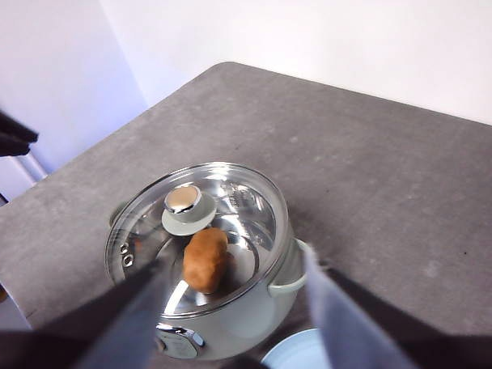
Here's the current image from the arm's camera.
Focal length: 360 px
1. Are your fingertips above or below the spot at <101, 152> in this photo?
below
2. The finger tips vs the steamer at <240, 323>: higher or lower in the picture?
higher
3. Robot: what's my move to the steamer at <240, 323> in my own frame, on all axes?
right by 2 mm, down by 215 mm, forward by 217 mm
